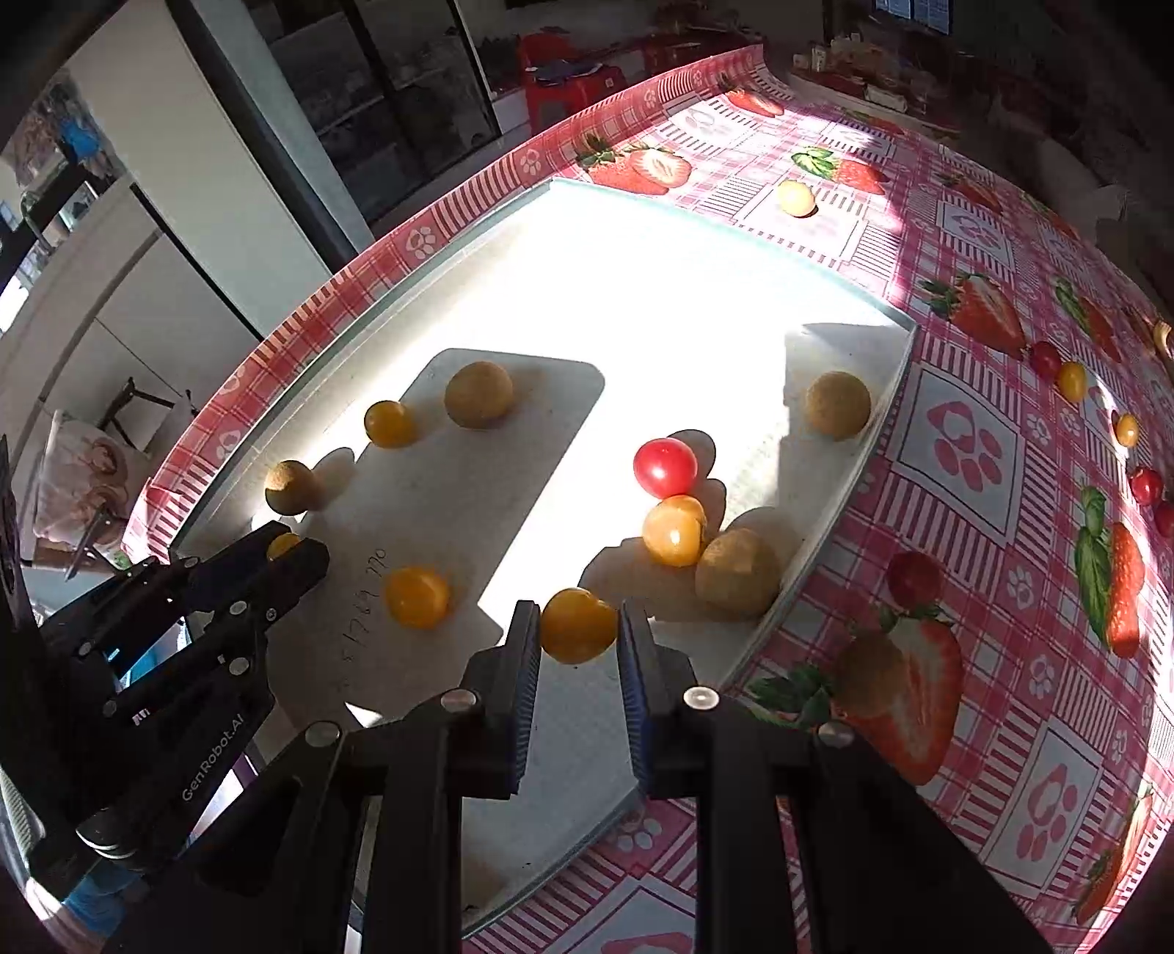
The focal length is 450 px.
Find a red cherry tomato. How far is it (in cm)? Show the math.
Pixel: (662, 465)
Endpoints: (635, 475), (696, 459)
Span in the image = √((696 − 635)² + (475 − 459)²) = 63 px
Actual span ≈ 2.1 cm
Depth = focal length × actual span / span in the image = 450 × 2.1 / 63 = 15.0 cm
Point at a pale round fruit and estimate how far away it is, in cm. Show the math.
Pixel: (478, 395)
Endpoints: (451, 417), (507, 372)
Span in the image = √((507 − 451)² + (417 − 372)²) = 72 px
Actual span ≈ 2.8 cm
Depth = focal length × actual span / span in the image = 450 × 2.8 / 72 = 17.5 cm
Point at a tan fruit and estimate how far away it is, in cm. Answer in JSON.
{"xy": [739, 571], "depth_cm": 12.1}
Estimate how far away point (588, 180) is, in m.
0.25
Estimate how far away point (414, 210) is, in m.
1.36
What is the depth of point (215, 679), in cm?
9.1
